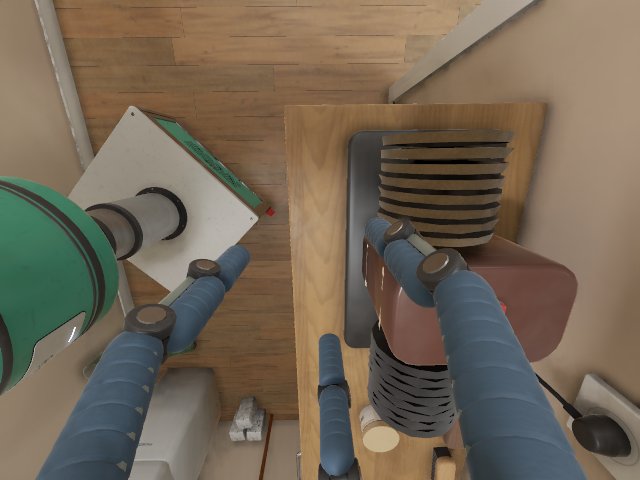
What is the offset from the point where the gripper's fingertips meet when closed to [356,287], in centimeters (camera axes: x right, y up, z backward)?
(6.3, -4.8, -25.8)

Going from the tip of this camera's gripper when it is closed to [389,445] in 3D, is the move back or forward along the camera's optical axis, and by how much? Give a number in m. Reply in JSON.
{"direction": "forward", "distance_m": 0.328}

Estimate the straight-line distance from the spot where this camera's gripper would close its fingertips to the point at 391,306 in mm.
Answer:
112

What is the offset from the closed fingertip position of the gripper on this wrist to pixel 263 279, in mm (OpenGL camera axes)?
(-298, -182, -1224)

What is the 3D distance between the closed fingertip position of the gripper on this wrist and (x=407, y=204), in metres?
0.134

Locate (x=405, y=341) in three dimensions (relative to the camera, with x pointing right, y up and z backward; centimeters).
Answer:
(8.2, -9.8, -25.1)

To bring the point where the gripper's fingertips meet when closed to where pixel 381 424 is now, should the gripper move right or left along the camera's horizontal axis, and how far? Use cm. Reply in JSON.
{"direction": "right", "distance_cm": 11.7}

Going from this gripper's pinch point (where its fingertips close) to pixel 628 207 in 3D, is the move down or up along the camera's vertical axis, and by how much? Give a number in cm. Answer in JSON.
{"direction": "up", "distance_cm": 6.3}

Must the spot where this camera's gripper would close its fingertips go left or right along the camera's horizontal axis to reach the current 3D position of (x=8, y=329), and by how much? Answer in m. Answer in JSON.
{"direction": "left", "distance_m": 0.405}

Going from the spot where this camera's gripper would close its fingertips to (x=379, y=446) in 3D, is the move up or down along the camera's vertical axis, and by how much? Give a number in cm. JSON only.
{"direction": "down", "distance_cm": 36.3}

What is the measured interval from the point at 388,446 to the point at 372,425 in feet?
0.189

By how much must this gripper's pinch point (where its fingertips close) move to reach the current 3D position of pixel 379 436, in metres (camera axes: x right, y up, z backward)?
(0.114, -0.337, -0.320)

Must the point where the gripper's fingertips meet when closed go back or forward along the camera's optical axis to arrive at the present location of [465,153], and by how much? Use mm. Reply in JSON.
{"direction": "forward", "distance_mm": 43}

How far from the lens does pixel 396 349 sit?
25.4 centimetres

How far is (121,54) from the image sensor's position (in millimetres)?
1066

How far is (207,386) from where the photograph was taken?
4.825 ft

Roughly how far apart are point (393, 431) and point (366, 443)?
0.188 feet

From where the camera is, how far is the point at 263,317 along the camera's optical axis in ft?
4.794

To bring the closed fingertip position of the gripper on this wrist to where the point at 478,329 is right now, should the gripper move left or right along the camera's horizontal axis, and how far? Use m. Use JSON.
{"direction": "right", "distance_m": 0.038}
